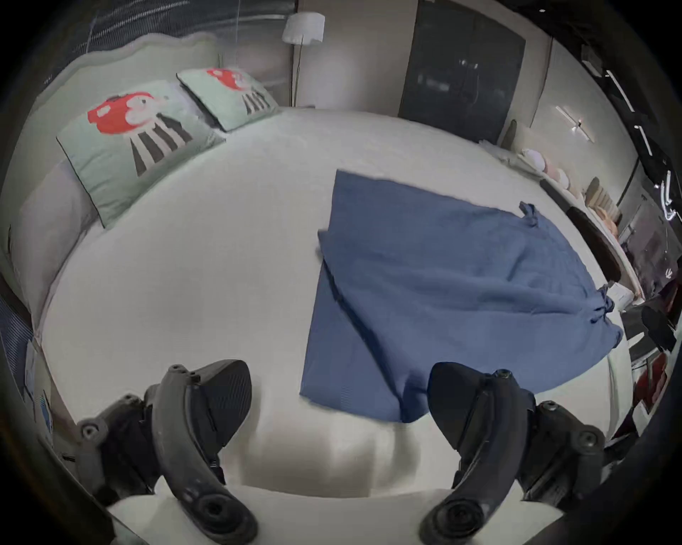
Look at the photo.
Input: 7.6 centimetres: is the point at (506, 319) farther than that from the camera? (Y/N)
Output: Y.
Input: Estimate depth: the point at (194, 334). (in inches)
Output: About 5.6 inches.
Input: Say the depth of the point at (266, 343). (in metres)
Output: About 0.148 metres.
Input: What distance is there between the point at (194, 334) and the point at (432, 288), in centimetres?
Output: About 22.6 centimetres.
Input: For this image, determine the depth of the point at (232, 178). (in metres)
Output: About 0.305 metres.
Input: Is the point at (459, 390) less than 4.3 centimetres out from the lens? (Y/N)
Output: N.
